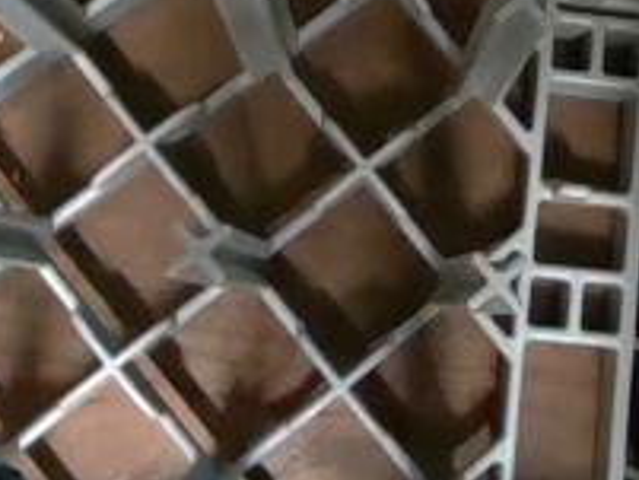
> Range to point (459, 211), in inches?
10.7 in from the camera.
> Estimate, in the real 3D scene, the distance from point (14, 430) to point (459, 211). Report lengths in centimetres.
Roughly 12.4 cm.
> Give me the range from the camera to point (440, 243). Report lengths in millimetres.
Around 271 mm.
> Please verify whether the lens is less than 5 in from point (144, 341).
no
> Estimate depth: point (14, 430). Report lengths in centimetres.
It's 27.7 cm away.
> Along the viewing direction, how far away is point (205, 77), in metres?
About 0.279 m from the camera.
